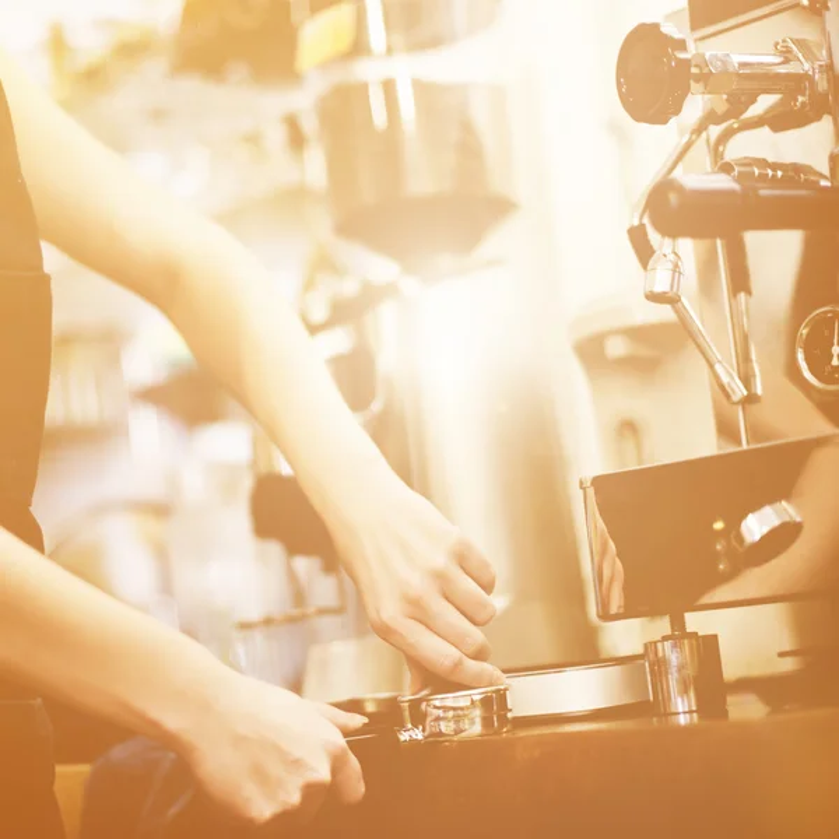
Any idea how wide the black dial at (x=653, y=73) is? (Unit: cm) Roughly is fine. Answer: 6
